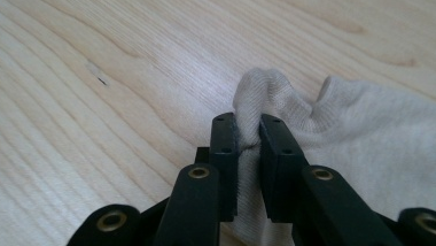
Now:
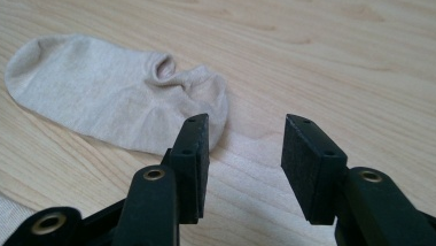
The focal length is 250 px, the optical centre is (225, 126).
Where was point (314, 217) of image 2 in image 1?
on the gripper
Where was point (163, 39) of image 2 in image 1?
[193, 28]
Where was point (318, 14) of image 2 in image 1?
[428, 11]
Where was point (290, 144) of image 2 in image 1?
on the gripper
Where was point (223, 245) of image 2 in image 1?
out of view
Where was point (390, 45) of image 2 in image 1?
out of view
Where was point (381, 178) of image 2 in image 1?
on the gripper
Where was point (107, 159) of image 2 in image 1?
out of view
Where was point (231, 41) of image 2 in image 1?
[297, 47]
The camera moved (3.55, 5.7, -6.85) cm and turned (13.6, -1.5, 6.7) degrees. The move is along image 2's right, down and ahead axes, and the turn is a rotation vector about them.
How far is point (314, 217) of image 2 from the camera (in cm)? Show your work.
Match in image 1: it moves with the camera, so can't triangulate
Estimated depth ≈ 7.8 cm
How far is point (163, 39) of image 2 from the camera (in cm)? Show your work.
Match in image 1: (193, 28)
Lens distortion: small
Without the rotation = (193, 28) rotated by (-13.6, 1.5, -6.7) degrees = (194, 95)
Parallax in y = 95 - 39 = 56 px
Pixels from centre = 95 - 126 = -31 px
Depth = (focal length × move down - pixels from centre × move ahead) / parallax = (250 × 5.7 - (-31) × (-6.85)) / 56 = (1425 - 212.35) / 56 = 1212.65 / 56 = 21.7 cm
